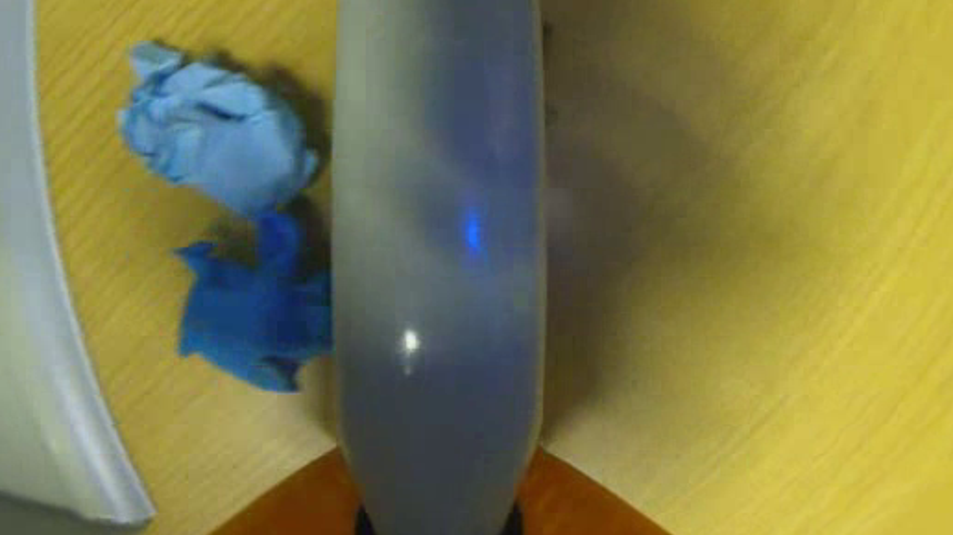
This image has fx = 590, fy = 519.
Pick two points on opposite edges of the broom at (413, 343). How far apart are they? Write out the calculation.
Real size ≈ 3.5 cm
Edge pixels: (334, 344), (545, 342)
Apparent size = √((545 − 334)² + (344 − 342)²) = 211 px
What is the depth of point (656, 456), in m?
0.128
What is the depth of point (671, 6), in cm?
12.3
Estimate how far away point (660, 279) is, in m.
0.126
